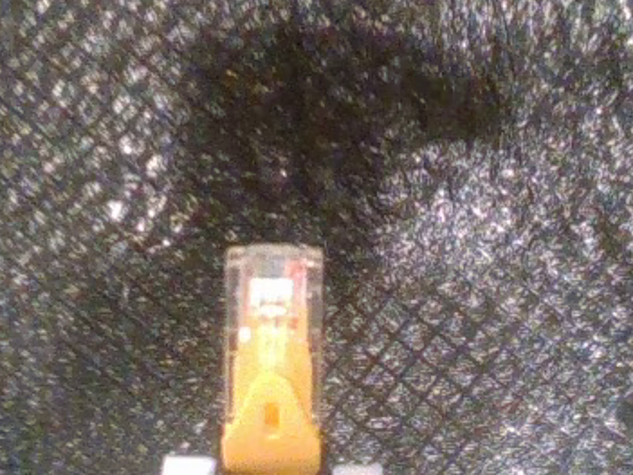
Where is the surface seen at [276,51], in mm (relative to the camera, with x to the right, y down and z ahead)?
(-12, -56, 334)

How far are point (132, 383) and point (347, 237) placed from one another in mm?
79

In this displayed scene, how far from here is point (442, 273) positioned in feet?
1.084

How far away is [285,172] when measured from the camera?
333 mm

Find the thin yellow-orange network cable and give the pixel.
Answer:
(275, 416)

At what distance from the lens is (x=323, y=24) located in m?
0.334

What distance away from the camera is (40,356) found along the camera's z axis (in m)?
0.334

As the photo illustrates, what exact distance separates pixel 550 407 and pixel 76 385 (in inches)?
5.61

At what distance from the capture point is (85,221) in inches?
13.18

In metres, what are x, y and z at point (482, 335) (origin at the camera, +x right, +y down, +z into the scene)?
(0.049, 0.029, 0.329)

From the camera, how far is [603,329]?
0.329 m

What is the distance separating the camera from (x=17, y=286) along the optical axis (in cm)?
33.5

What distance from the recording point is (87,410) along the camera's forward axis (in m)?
0.332

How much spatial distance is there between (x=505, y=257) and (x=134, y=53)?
0.128m

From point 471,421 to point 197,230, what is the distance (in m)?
0.100
